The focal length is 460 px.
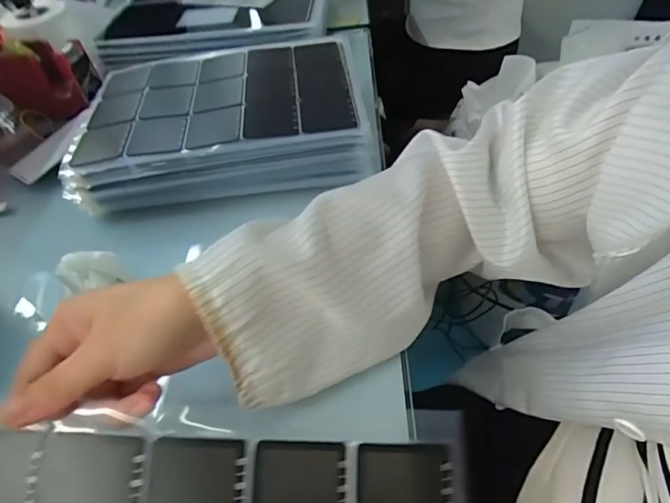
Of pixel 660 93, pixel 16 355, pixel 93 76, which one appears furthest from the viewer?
pixel 93 76

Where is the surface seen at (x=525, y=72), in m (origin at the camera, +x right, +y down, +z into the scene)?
(0.363, -0.340, 0.868)

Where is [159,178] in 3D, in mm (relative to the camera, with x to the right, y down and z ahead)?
(-159, -66, 414)

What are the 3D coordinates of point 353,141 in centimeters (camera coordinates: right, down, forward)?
(1.6, -9.7, 40.3)

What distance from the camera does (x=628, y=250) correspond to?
10.56 inches

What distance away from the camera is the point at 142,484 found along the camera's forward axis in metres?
0.234

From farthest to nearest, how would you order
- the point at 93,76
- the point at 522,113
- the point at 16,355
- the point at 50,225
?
the point at 93,76
the point at 50,225
the point at 16,355
the point at 522,113

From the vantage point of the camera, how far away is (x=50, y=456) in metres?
0.236

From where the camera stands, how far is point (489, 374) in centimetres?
45.2

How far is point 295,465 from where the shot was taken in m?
0.238

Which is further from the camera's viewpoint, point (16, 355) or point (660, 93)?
point (16, 355)

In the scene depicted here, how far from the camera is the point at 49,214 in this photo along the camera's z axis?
483 millimetres

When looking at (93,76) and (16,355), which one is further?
(93,76)

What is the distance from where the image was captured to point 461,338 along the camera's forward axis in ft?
3.529

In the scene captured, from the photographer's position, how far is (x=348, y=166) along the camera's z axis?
1.373 feet

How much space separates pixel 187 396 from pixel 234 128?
0.242m

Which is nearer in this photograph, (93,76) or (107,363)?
(107,363)

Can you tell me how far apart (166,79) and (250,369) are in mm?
371

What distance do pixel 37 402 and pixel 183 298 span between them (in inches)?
3.51

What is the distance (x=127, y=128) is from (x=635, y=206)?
0.416 metres

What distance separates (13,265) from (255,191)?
0.285m

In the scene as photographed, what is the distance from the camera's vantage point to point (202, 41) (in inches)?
22.85

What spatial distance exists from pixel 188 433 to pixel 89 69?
20.55 inches
